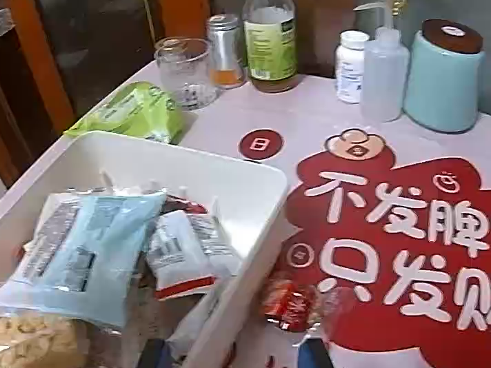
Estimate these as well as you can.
To keep a napkin apart from the green packet at pixel (132, 118), which side of the photo, right or left, should it be placed on?
1. left
2. right
-> 2
Would moving the teal canister a bit to the right, as the camera sees it, bring it sideways closer to the light blue packet at pixel (87, 262)?
1. no
2. yes
-> 1
With equal real widths, which would appear narrower in the image: the green packet at pixel (132, 118) or the light blue packet at pixel (87, 262)?
1. the light blue packet
2. the green packet
-> 2
If the green packet at pixel (132, 118) were knocked straight sideways toward the farther of the photo's left and right edges, which edge would it head for, right or left?
1. right
2. left
-> 1
If y grows downward from the top of the photo, does the green packet at pixel (132, 118) have a smaller y than the light blue packet at pixel (87, 262)?
1. yes
2. no
-> 1
